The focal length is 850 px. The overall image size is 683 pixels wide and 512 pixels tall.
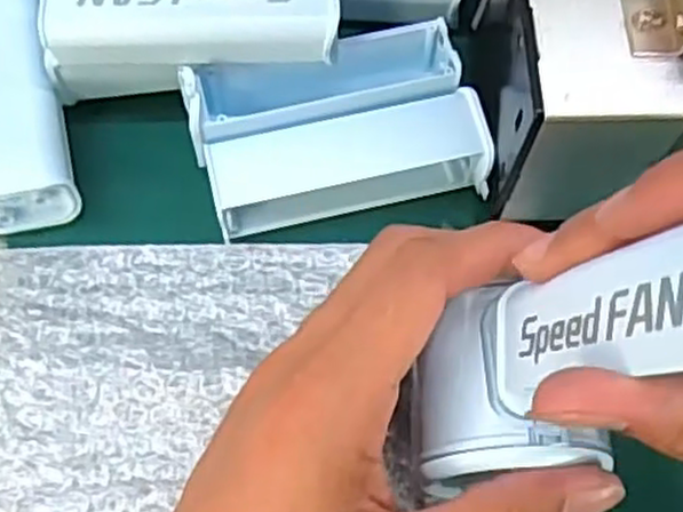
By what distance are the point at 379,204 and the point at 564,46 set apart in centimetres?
9.8

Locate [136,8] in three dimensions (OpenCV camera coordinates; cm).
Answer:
(-6.9, -8.4, 28.9)

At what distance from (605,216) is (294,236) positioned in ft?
0.513

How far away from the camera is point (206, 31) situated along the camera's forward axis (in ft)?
0.961

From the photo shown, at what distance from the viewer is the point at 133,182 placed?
0.324 metres

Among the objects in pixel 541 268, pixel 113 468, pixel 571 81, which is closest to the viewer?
pixel 541 268

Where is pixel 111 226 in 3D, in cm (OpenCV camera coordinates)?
(-8.6, -1.1, 32.1)

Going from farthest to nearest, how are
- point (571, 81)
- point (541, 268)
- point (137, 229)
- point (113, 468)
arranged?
1. point (137, 229)
2. point (113, 468)
3. point (571, 81)
4. point (541, 268)

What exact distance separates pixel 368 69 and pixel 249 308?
10.4 cm

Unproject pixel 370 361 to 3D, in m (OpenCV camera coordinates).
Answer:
(0.007, 0.027, 0.216)

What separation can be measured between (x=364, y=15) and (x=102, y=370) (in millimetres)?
170

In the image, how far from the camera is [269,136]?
1.029 ft

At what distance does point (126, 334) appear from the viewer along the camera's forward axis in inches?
11.83

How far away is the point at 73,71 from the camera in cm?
31.5

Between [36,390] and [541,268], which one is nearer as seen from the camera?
[541,268]

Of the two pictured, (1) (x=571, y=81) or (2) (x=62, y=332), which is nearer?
(1) (x=571, y=81)

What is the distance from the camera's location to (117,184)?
32.3cm

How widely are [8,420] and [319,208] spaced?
0.428ft

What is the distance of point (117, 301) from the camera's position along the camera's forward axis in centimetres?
30.5

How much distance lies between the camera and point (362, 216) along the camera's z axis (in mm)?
329

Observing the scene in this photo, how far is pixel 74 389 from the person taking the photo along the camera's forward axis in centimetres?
29.1

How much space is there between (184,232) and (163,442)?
80 mm

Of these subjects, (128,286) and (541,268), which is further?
(128,286)
